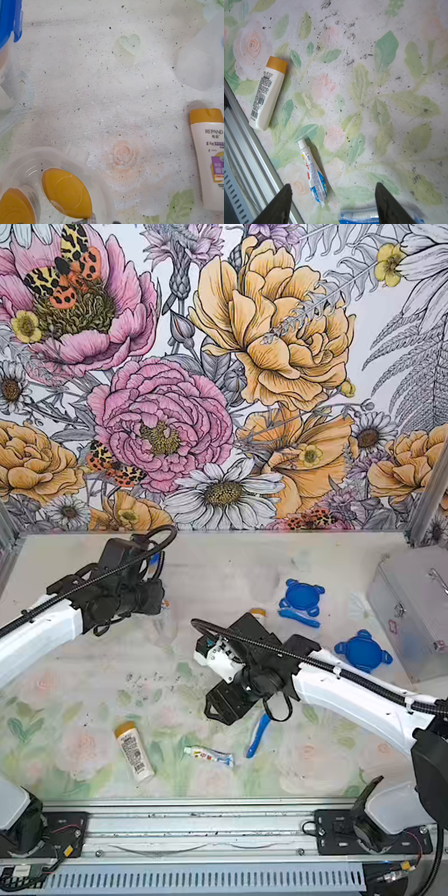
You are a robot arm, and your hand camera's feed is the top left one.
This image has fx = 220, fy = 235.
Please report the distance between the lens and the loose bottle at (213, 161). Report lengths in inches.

around 11.6 in

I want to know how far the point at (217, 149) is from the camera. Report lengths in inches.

around 11.8 in

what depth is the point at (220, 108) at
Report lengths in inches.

around 13.9 in

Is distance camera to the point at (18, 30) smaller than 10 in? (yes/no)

yes

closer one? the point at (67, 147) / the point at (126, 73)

the point at (67, 147)

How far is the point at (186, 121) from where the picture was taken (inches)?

around 13.0 in

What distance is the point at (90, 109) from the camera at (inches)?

around 11.4 in

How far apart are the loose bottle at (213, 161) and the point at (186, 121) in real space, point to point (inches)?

around 2.4 in

